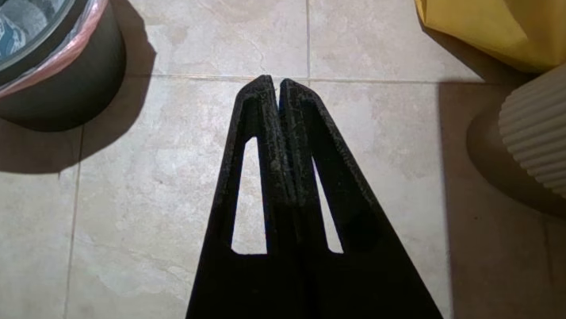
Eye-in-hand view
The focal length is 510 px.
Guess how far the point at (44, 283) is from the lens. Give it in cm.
63.5cm

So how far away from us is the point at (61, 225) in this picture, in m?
0.649m

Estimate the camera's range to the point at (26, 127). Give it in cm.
64.1cm

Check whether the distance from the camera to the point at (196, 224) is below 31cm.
no

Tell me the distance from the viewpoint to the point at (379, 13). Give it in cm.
73.1cm

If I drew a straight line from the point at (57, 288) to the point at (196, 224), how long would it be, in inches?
7.6in

